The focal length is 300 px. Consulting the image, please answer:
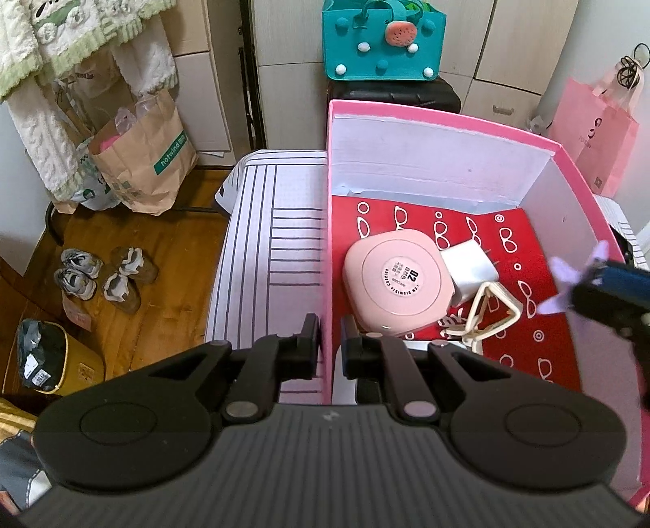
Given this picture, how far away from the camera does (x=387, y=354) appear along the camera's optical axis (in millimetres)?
86

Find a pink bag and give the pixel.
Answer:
(601, 134)

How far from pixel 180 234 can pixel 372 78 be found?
0.853 meters

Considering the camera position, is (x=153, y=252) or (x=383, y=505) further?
(x=153, y=252)

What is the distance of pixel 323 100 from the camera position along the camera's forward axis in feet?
2.960

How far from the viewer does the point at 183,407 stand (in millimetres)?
56

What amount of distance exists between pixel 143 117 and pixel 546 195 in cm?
94.6

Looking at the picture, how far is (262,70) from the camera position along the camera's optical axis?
2.595ft

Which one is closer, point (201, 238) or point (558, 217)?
point (558, 217)

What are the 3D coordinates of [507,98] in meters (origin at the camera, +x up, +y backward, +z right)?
(0.576, -0.897, 0.676)

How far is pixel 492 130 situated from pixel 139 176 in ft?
2.943

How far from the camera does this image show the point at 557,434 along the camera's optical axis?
41mm

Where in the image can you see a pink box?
(327, 227)

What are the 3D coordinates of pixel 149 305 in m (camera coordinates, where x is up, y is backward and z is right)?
(-0.183, -0.890, -0.603)

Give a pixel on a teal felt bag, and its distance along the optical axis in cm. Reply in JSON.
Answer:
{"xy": [384, 38], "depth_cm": 58.3}

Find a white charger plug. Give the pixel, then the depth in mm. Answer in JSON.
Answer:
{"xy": [471, 266], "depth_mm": 217}

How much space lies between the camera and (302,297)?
0.229 meters

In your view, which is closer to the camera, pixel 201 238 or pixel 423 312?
pixel 423 312

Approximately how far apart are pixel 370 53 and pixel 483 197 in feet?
1.834

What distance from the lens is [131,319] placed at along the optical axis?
85.4 centimetres

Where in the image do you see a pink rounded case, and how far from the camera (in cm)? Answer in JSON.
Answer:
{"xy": [396, 280], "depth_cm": 20.2}

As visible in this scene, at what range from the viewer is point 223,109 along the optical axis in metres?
1.002

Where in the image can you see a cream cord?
[487,317]
